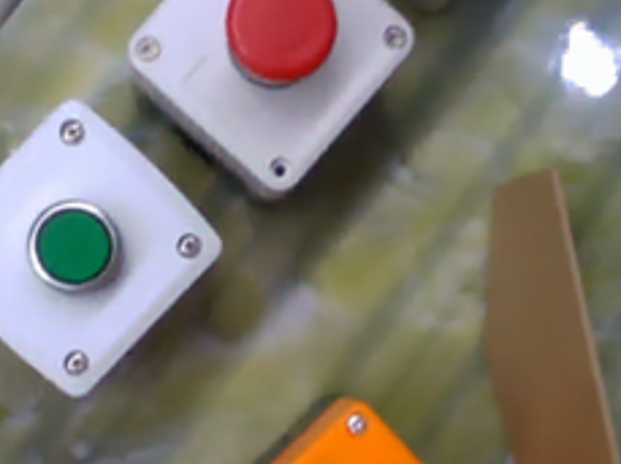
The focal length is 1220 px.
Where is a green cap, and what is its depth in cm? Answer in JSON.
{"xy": [71, 237], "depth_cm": 40.2}
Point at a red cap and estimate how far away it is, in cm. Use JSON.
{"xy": [283, 17], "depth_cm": 40.6}
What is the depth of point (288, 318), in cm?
49.9
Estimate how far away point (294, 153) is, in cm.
43.2
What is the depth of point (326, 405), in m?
0.493
